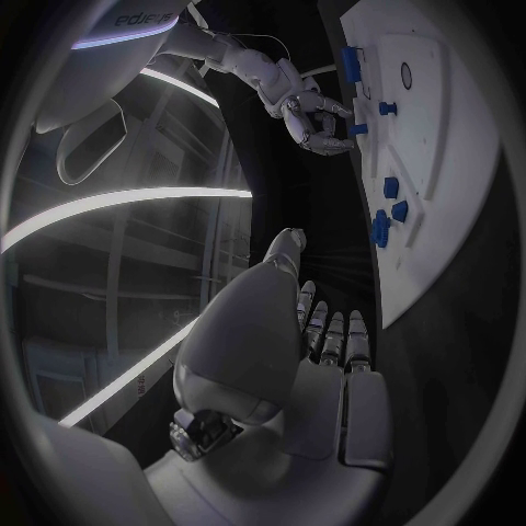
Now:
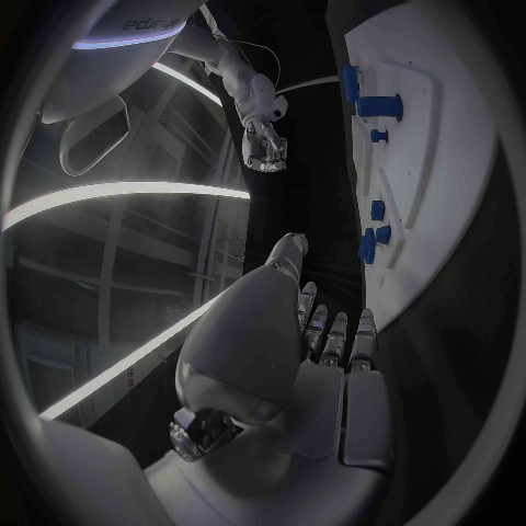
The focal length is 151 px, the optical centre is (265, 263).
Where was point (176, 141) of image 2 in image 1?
[175, 146]
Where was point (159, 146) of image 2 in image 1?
[158, 152]
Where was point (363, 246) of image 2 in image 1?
[375, 229]
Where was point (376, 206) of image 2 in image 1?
[389, 183]
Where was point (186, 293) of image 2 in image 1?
[193, 296]
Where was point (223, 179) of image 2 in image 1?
[223, 179]
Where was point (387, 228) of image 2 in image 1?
[403, 204]
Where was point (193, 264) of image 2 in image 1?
[198, 267]
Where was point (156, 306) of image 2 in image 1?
[163, 312]
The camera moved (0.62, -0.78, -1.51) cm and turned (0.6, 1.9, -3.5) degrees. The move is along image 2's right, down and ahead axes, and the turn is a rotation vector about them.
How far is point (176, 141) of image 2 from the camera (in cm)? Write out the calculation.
Match in image 1: (175, 146)
Lens distortion: too large to triangulate
Depth: about 217.6 cm
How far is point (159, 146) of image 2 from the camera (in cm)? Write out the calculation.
Match in image 1: (158, 152)
Lens distortion: too large to triangulate
Depth: about 189.4 cm
